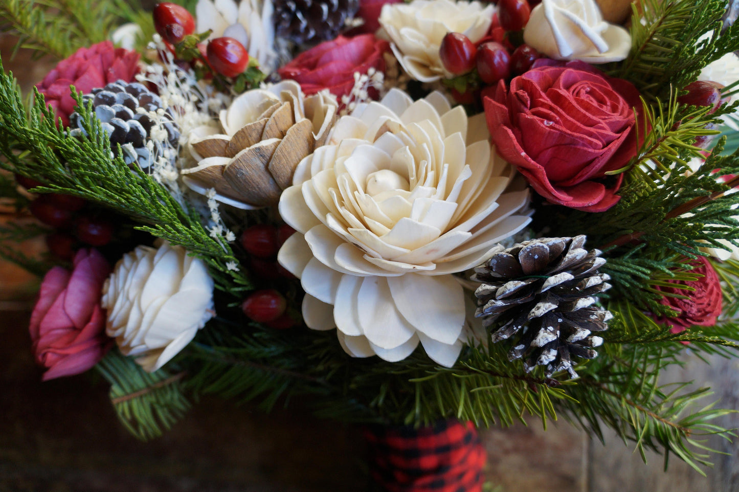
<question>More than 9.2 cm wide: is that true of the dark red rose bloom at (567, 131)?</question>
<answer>No</answer>
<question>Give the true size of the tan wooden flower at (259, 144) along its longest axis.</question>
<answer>About 5.9 cm</answer>
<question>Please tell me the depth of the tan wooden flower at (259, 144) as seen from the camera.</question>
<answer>About 17.8 cm</answer>
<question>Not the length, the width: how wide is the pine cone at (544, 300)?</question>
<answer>About 4.1 cm</answer>
